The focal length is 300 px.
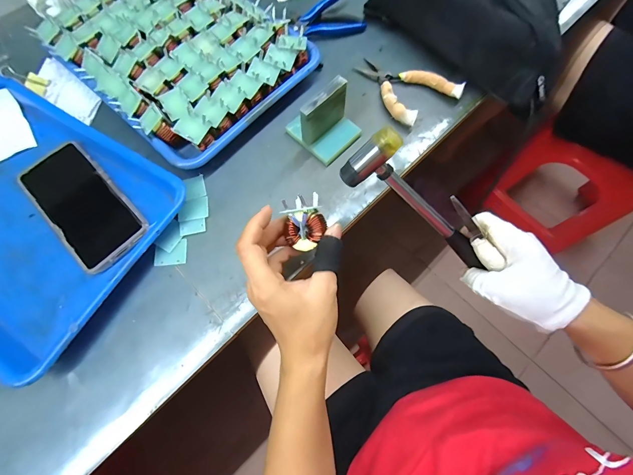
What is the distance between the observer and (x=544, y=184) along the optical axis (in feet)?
3.998

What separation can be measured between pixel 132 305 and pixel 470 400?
1.290 feet

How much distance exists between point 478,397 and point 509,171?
78.3cm

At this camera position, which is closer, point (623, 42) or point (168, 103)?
point (168, 103)

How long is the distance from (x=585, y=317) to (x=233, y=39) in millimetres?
501

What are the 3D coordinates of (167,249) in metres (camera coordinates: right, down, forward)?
(-0.169, 0.013, 0.338)

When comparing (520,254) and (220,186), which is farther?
(220,186)

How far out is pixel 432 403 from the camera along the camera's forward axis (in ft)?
1.144

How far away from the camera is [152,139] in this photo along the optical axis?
1.160 feet

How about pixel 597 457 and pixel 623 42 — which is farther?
pixel 623 42

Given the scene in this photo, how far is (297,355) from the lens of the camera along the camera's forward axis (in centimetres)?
24.4

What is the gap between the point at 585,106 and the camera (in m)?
0.697

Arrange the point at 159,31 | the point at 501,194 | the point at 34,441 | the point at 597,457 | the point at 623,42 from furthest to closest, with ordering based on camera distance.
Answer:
the point at 501,194
the point at 623,42
the point at 159,31
the point at 34,441
the point at 597,457

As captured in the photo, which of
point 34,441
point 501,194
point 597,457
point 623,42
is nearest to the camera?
point 597,457

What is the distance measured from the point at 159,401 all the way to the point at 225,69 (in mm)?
379

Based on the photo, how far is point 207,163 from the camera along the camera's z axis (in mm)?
360

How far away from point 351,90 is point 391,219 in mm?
861

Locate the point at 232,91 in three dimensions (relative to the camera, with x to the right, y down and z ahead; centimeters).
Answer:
(-10.1, -17.4, 35.5)

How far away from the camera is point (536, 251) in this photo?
267 mm

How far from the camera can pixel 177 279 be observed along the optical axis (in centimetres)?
33.2

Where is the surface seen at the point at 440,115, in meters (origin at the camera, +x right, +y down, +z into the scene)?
(0.168, -0.164, 0.402)

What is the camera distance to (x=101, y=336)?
0.314 metres

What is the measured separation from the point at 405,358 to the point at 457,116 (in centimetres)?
35.7
